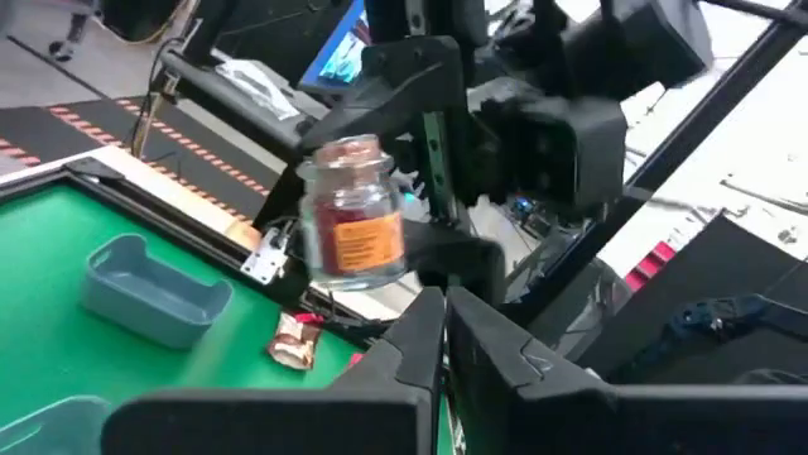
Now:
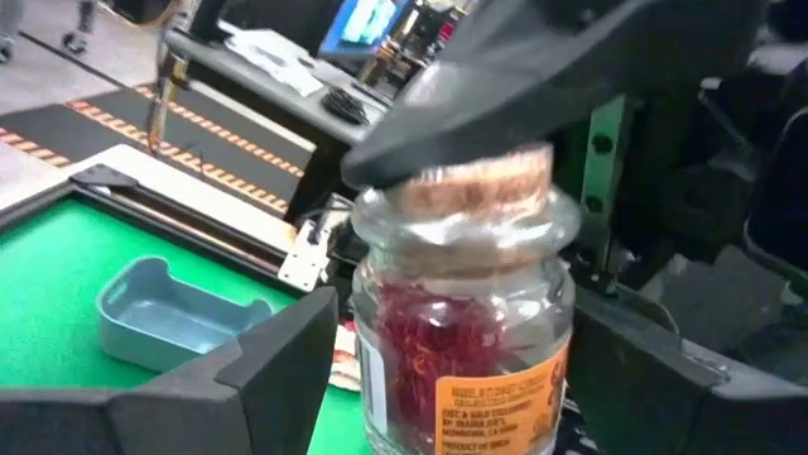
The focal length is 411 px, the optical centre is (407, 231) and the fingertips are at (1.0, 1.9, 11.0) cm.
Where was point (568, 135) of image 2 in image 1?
[422, 144]
